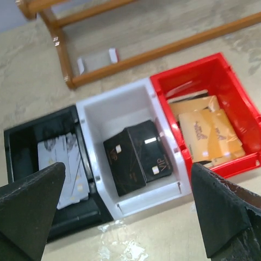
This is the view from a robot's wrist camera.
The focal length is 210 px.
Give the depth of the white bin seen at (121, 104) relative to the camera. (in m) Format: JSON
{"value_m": 0.356}
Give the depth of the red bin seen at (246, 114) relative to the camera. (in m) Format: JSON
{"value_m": 0.298}
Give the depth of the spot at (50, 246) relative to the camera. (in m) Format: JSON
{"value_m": 0.340}
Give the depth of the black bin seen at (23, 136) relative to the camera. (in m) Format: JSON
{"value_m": 0.353}
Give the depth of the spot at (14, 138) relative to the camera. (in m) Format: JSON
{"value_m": 0.340}
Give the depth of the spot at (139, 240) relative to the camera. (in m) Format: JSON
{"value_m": 0.321}
